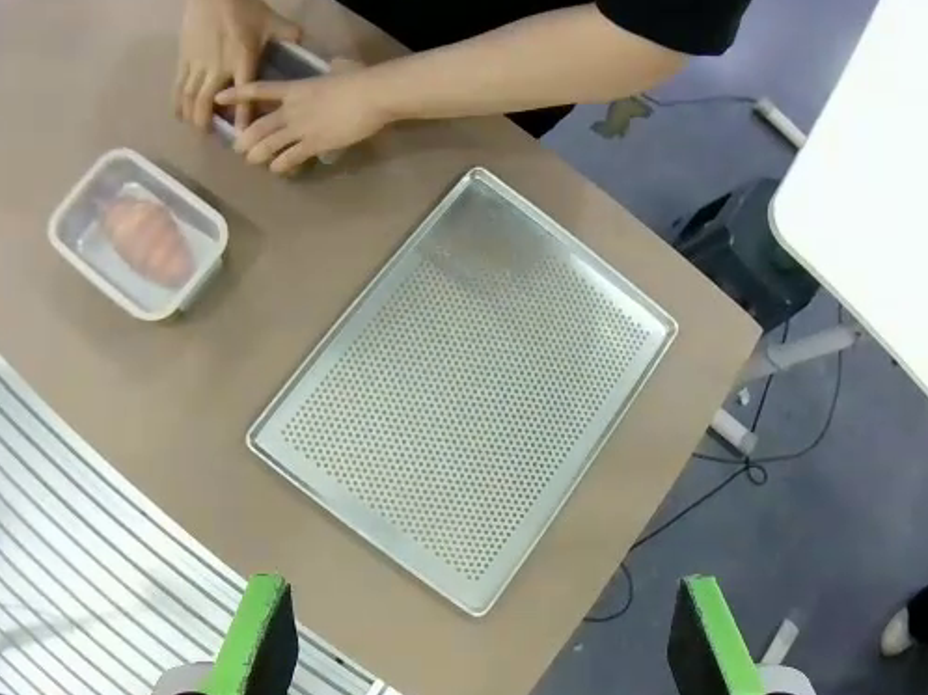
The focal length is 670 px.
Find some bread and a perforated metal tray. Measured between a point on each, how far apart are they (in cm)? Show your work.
Bread: at (142, 231), depth ≈ 64.7 cm
Perforated metal tray: at (464, 379), depth ≈ 71.6 cm
Gap across the image ≈ 38.2 cm
Depth gap = 71.6 − 64.7 = 6.9 cm
Straight-line distance = √(gap across the image² + depth gap²) = √(38.2² + 6.9²) = 38.8 cm
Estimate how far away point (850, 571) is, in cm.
176.0
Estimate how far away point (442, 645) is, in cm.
67.5
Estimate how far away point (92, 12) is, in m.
0.685
